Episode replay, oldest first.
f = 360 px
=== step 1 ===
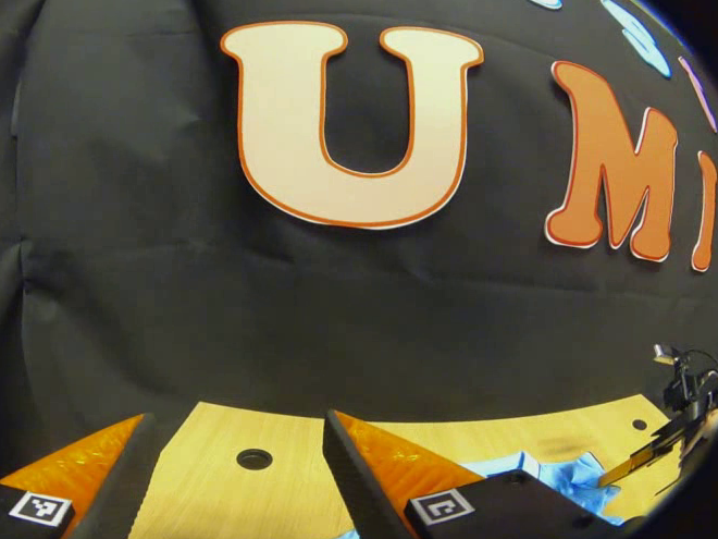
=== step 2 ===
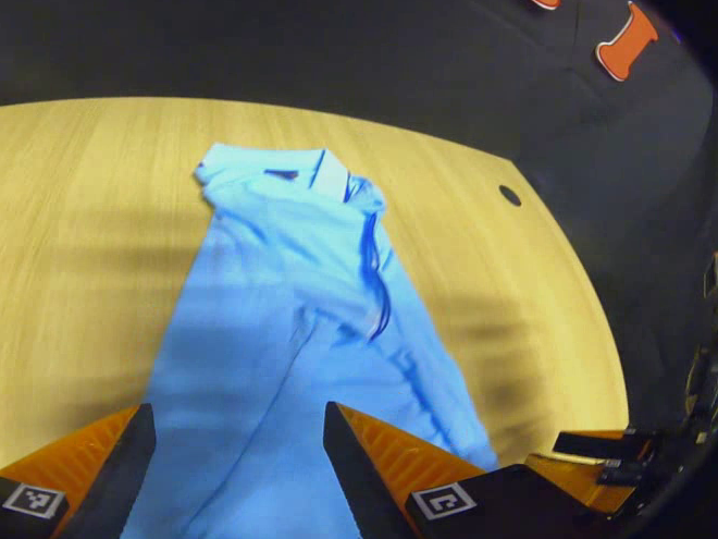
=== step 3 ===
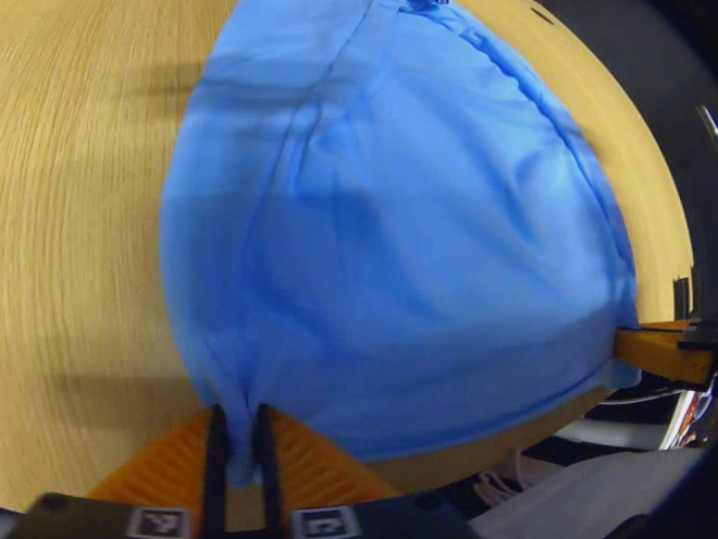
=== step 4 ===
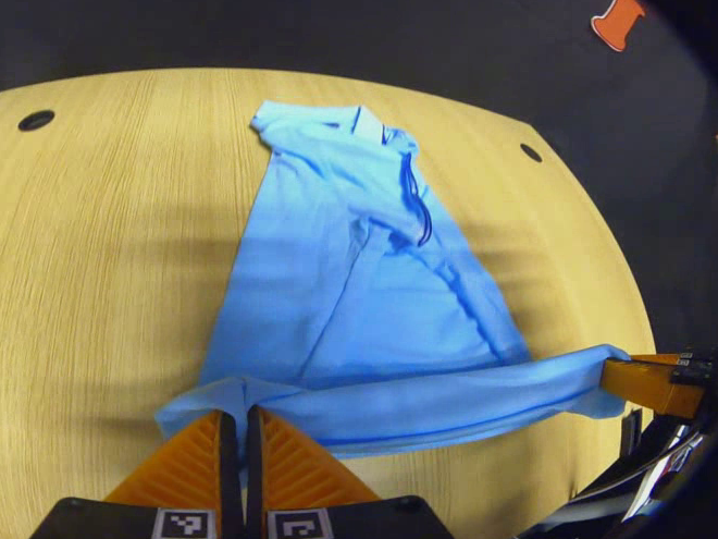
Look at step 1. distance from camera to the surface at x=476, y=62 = 37.0 centimeters
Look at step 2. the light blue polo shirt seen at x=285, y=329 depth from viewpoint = 25.9 centimeters
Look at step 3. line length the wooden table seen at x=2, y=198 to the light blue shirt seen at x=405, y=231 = 21.1 centimeters
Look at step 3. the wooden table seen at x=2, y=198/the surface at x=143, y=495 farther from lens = the wooden table seen at x=2, y=198
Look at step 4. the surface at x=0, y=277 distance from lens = 17.7 centimeters
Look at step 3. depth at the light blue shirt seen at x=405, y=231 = 17.6 centimeters
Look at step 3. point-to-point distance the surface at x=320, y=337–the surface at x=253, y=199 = 7.6 centimeters
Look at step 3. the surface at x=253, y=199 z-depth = 14.8 centimeters
